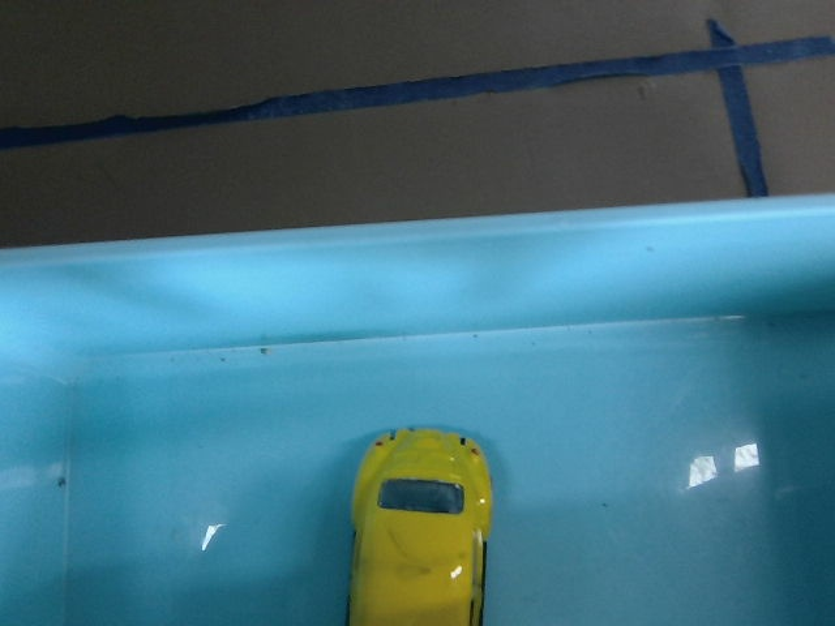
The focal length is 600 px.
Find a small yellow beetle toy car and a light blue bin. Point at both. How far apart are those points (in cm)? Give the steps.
Small yellow beetle toy car: pixel (422, 489), depth ≈ 19.4 cm
Light blue bin: pixel (633, 357), depth ≈ 22.9 cm
Difference in the image plane ≈ 9.0 cm
Depth difference = 22.9 − 19.4 = 3.5 cm
Distance = √(difference in the image plane² + depth difference²) = √(9.0² + 3.5²) = 9.7 cm
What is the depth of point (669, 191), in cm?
24.4
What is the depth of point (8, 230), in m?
0.249
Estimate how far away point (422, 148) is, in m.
0.251
